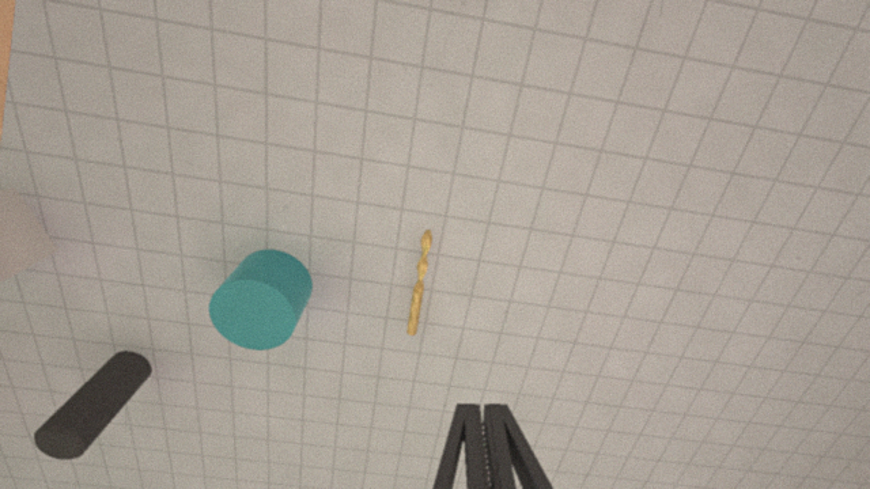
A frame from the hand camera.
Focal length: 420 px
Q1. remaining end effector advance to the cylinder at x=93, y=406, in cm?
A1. Around 7 centimeters

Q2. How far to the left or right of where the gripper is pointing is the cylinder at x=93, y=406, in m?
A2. 0.17 meters left

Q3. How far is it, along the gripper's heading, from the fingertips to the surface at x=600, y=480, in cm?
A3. Around 12 centimeters

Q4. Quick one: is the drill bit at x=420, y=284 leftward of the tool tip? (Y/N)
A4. Y

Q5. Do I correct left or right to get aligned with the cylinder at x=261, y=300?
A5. Left

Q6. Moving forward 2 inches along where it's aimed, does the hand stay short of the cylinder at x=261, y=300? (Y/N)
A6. Y

